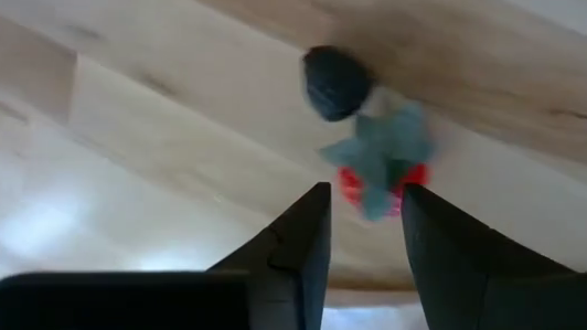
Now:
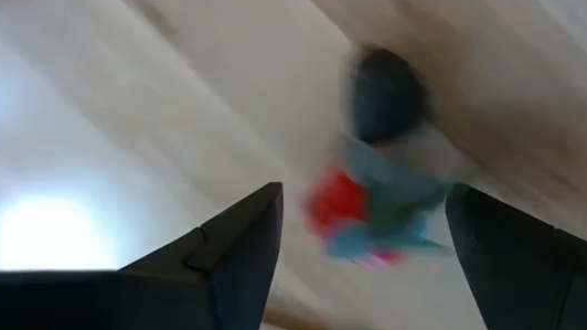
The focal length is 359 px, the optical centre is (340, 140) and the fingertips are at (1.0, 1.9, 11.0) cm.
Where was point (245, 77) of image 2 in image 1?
[238, 106]
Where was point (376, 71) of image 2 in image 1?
[318, 65]
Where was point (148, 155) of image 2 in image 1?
[192, 186]
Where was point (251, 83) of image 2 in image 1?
[243, 109]
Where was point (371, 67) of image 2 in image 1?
[313, 63]
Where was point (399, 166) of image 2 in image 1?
[368, 129]
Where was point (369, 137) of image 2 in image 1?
[334, 118]
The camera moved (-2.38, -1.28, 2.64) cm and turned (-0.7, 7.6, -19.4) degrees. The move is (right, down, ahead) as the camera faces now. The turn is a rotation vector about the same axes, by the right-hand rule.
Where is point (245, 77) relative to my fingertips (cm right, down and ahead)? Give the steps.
In image 1: (238, 106)
Lens distortion: small
Corrected for the turn = (238, 106) rotated by (0.7, -7.6, 19.4) degrees = (204, 58)
Disparity in x = 204 - 245 = -41 px
Pixels from centre = 204 - 340 = -136 px
Depth = (focal length · move right - pixels from centre · move ahead) / disparity = (359 · (-2.38) - (-136) · 2.64) / (-41) = (-854.42 - (-359.04)) / (-41) = -495.38 / (-41) = 12.1 cm
Right of the camera = (x - centre x) · depth / focal length = (245 - 340) · 12.1 / 359 = -3.2 cm
Down from the camera = (y - centre y) · depth / focal length = (77 - 140) · 12.1 / 359 = -2.1 cm
From the fingertips = (right, down, depth) - fingertips = (-3.2, -2.1, 12.1) - (1.0, 1.9, 11.0) = (-4.2, -4.0, 1.1) cm
Between the fingers? no
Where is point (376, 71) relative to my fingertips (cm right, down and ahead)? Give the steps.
In image 1: (318, 65)
Lens distortion: small
Corrected for the turn = (318, 65) rotated by (0.7, -7.6, 19.4) degrees = (298, 48)
Disparity in x = 298 - 376 = -78 px
Pixels from centre = 298 - 340 = -42 px
Depth = (focal length · move right - pixels from centre · move ahead) / disparity = (359 · (-2.38) - (-42) · 2.64) / (-78) = (-854.42 - (-110.88)) / (-78) = -743.54 / (-78) = 9.5 cm
Right of the camera = (x - centre x) · depth / focal length = (376 - 340) · 9.5 / 359 = 1.0 cm
Down from the camera = (y - centre y) · depth / focal length = (71 - 140) · 9.5 / 359 = -1.8 cm
From the fingertips = (right, down, depth) - fingertips = (1.0, -1.8, 9.5) - (1.0, 1.9, 11.0) = (0.0, -3.7, -1.5) cm
Between the fingers? no
